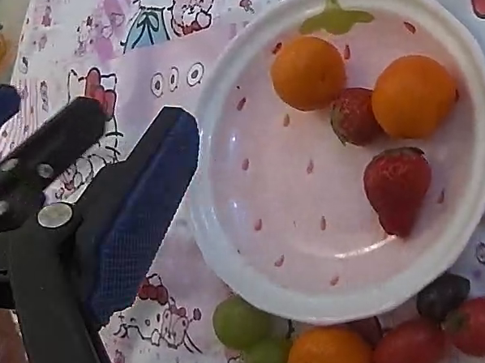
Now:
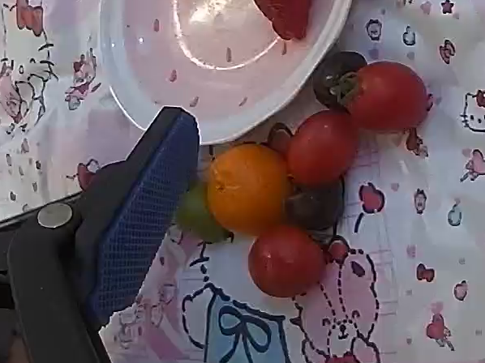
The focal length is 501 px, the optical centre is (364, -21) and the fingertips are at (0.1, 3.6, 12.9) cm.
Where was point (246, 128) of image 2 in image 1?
[339, 317]
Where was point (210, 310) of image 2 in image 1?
out of view
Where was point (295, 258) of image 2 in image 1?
out of view
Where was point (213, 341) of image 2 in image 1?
out of view
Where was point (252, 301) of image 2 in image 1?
out of view
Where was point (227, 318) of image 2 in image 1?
out of view
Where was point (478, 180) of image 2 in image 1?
out of view
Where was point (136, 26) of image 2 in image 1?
[223, 160]
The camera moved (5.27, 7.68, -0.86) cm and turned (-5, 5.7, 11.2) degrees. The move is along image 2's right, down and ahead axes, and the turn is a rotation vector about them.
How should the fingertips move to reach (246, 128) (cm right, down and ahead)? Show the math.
Same point in image 1: (339, 317)
Lens distortion: too large to triangulate
Depth by eye ≈ 22.1 cm
Right of the camera ≈ -5.5 cm
Down from the camera ≈ 6.9 cm
From the fingertips = (right, down, depth) − fingertips = (-5.5, 6.9, 22.1) − (0.1, 3.6, 12.9) = (-5.6, 3.3, 9.2) cm
Between the fingers? no
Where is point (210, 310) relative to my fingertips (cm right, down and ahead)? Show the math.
Same point in image 1: out of view, so can't triangulate
Depth by eye ≈ 19.3 cm
Right of the camera ≈ -7.3 cm
Down from the camera ≈ 15.9 cm
From the fingertips = (right, down, depth) − fingertips = (-7.3, 15.9, 19.3) − (0.1, 3.6, 12.9) = (-7.4, 12.3, 6.4) cm
Between the fingers? no
